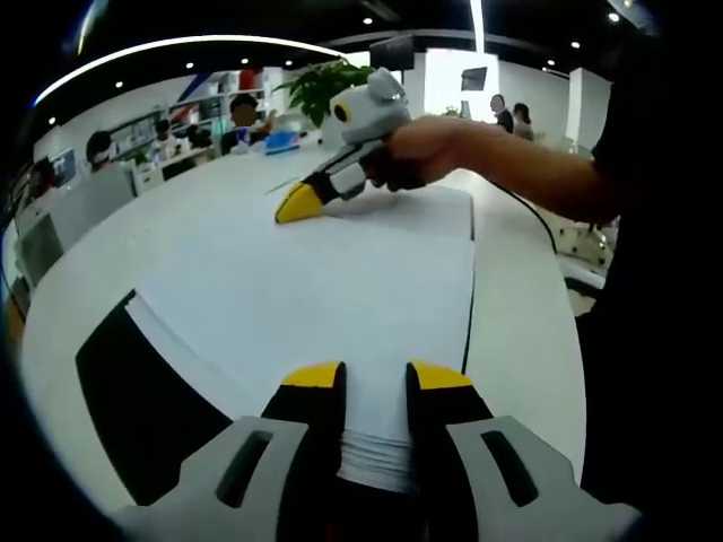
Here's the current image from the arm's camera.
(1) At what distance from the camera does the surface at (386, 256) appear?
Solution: 21.0 cm
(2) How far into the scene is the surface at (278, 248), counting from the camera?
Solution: 22.3 cm
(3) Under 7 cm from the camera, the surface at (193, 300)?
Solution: No
